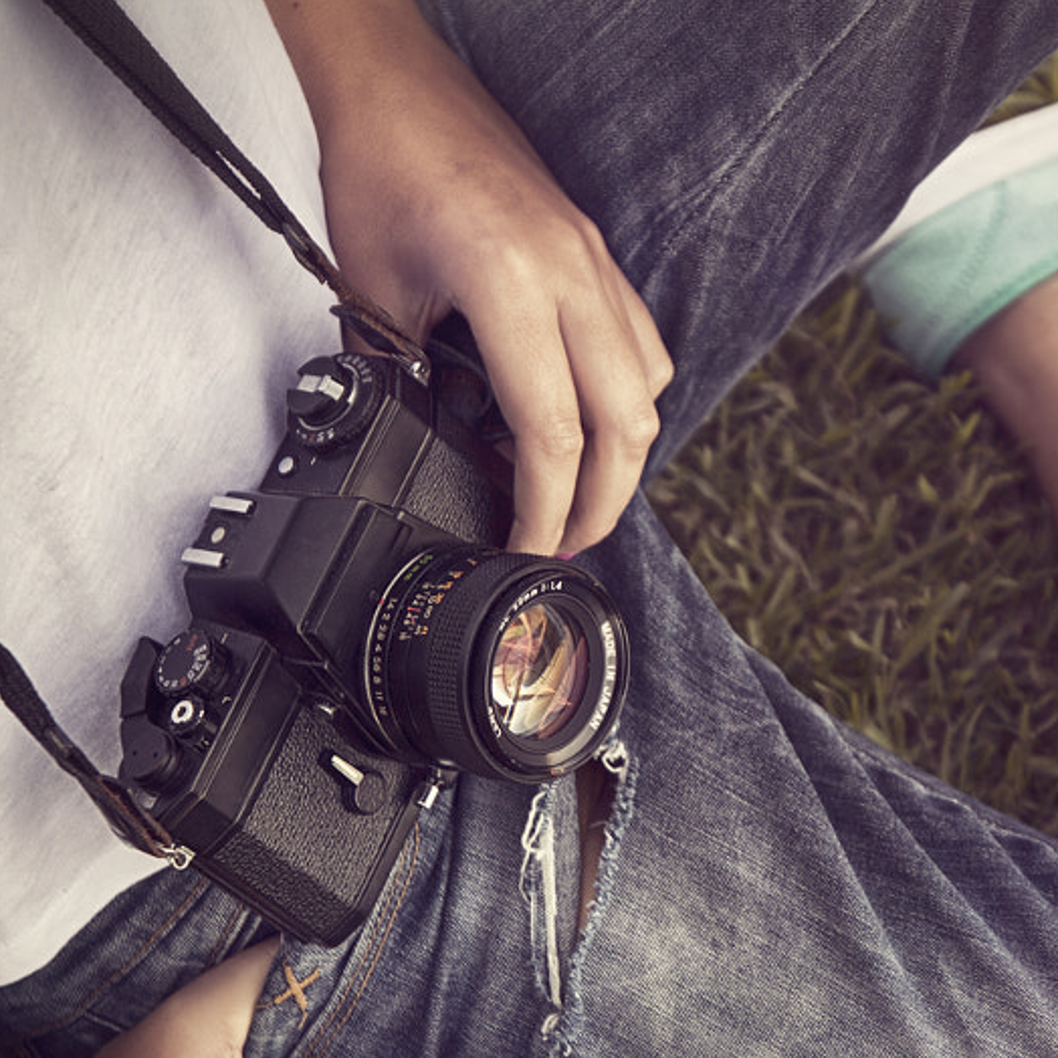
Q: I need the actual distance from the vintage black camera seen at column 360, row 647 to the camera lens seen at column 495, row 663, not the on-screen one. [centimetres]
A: 3.3 centimeters
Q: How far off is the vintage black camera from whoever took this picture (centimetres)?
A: 44.6 centimeters
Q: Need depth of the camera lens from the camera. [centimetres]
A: 44.2 centimeters
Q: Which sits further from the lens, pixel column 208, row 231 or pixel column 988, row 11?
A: pixel column 988, row 11
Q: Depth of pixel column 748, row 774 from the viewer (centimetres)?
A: 50.6 centimeters
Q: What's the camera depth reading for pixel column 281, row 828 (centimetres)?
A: 44.1 centimeters
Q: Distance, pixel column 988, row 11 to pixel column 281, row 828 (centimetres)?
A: 29.5 centimeters
